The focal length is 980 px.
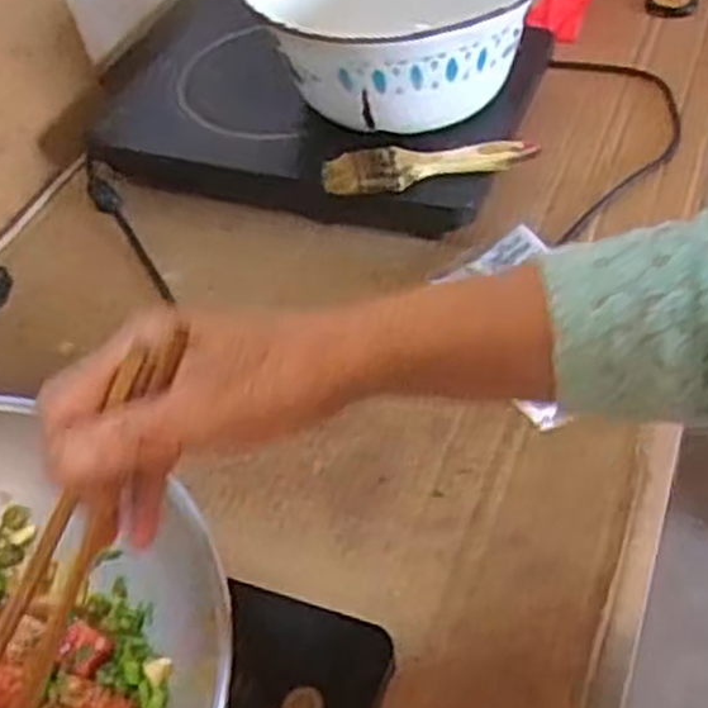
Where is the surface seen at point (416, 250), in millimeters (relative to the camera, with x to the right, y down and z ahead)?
(51, -85, 794)

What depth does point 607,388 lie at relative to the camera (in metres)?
0.414

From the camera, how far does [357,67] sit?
2.405 ft

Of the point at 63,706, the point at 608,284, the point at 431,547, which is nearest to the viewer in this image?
the point at 608,284

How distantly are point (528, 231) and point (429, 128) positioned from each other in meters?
0.124

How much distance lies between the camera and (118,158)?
885mm

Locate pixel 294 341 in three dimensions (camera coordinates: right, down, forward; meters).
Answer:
(-0.022, -0.005, 0.365)

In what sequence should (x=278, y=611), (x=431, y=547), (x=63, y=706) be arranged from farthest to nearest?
(x=431, y=547) → (x=278, y=611) → (x=63, y=706)

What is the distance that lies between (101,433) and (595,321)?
0.637 feet

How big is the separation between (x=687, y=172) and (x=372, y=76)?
291mm

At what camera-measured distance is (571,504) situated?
60.4cm

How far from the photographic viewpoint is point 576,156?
807 mm

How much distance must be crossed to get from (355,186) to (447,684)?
0.377 meters

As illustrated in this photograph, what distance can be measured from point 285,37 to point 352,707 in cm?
50.0

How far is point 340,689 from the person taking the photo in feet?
1.650

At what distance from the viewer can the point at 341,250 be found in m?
0.803

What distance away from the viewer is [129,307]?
783mm

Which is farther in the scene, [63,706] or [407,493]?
[407,493]

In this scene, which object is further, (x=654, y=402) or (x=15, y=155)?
(x=15, y=155)

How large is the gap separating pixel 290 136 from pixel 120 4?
53.5 cm

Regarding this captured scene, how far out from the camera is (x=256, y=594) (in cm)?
53.9

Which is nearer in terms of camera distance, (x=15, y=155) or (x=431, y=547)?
(x=431, y=547)

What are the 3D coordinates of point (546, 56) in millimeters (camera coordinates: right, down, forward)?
(185, -287, 922)
